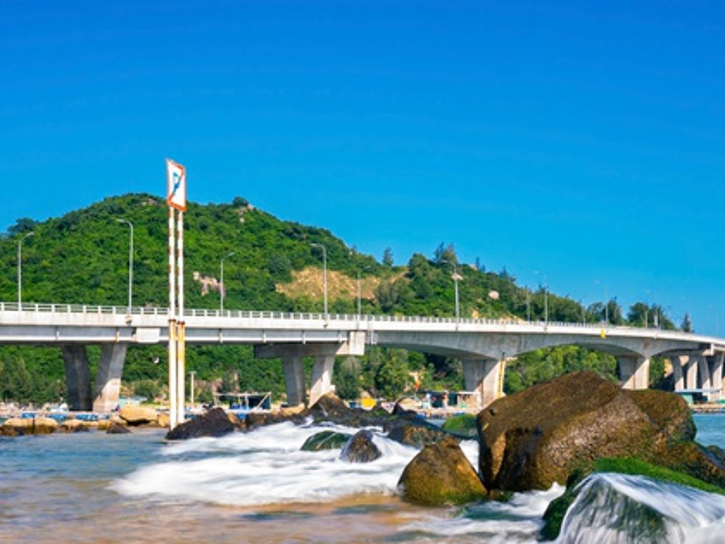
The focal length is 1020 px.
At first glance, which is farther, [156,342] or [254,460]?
[156,342]

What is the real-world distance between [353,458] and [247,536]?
44.4 feet

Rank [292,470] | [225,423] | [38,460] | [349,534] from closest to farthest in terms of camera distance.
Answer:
1. [349,534]
2. [292,470]
3. [38,460]
4. [225,423]

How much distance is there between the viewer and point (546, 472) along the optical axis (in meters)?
21.3

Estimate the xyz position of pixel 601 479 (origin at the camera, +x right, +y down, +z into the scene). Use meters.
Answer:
(3.96, 3.43, 16.79)

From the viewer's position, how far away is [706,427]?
68564 millimetres

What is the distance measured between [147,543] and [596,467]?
8223 mm

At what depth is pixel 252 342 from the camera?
254 ft

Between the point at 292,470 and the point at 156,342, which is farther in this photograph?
the point at 156,342

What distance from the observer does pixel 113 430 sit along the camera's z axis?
5629 centimetres

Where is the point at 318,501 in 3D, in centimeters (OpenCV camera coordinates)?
(-97, 505, 2241)

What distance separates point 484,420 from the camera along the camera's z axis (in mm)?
24618

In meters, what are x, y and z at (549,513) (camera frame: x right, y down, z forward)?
(3.21, 4.14, 17.36)

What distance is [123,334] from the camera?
67.0 m

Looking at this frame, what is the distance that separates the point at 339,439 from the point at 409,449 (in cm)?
590

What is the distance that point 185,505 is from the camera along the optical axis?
2221cm

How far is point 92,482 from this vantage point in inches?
1082

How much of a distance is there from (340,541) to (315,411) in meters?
43.8

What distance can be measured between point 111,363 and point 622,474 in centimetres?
5530

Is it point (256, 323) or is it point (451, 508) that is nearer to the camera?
point (451, 508)

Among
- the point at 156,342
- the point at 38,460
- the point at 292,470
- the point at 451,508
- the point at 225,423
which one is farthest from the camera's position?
the point at 156,342

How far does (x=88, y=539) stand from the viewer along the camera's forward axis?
17377 millimetres

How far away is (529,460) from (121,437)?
33783 mm
